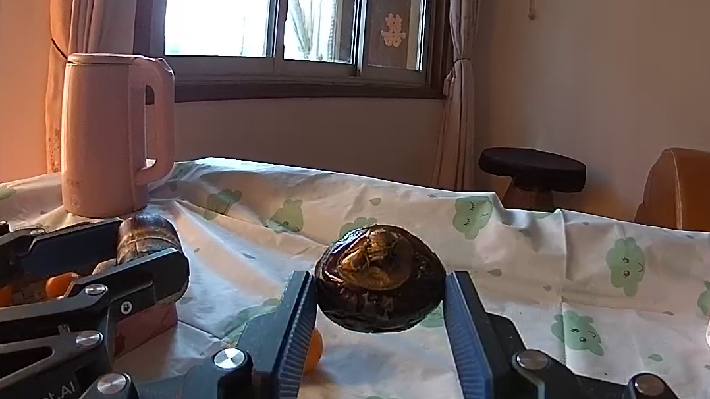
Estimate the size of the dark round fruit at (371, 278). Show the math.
Physical size: about 3.9 cm
Opposite edges: (316, 278), (444, 278)
Size in pixels = 444 - 316 = 128 px
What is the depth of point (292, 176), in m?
0.50
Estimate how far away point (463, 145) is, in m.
2.41
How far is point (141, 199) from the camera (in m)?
0.50
